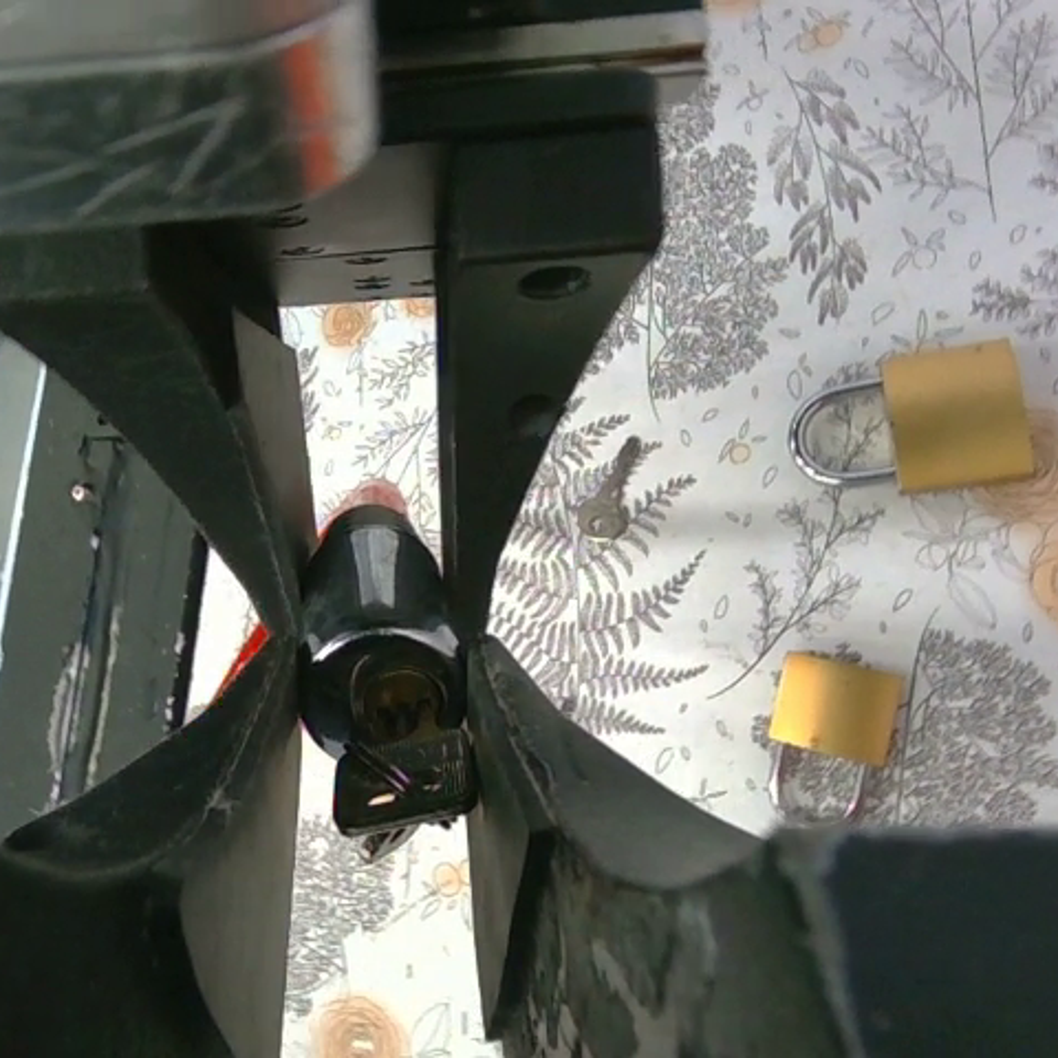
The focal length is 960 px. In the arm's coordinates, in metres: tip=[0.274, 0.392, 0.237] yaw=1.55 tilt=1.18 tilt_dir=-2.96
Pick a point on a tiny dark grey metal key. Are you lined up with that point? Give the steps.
Tiny dark grey metal key: pixel (605, 508)
Where the gripper would land if lowered straight down: (385, 656)
Gap right in the picture ≈ -0.021 m (measured in the arm's xy plane; from this camera angle, the point appears right of the landing spot)
Gap up in the picture ≈ 0.087 m
Picture right, in the arm's axes = (cos(yaw), sin(yaw)) = (cos(1.55), sin(1.55)) = (0.021, 1.000)
Picture up, in the arm's axes = (-sin(yaw), cos(yaw)) = (-1.000, 0.021)
Move = gap right × picture right + gap up × picture up = -0.021 × (0.021, 1.000) + 0.087 × (-1.000, 0.021) = (-0.087, -0.019) m
Goal = tip + move = (0.274, 0.392) + (-0.087, -0.019) = (0.187, 0.373) m
Distance to move = √((-0.087)² + (-0.019)²) = 0.089 m
Lined up (within 0.02 m)? 0.089 ≥ 0.02, so no
